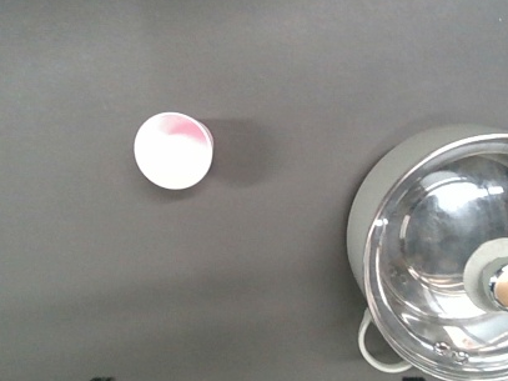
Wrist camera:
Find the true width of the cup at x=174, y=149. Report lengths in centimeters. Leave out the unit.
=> 8.2
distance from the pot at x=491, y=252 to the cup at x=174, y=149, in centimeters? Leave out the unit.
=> 33.4
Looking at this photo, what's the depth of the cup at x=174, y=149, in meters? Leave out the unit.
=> 0.524
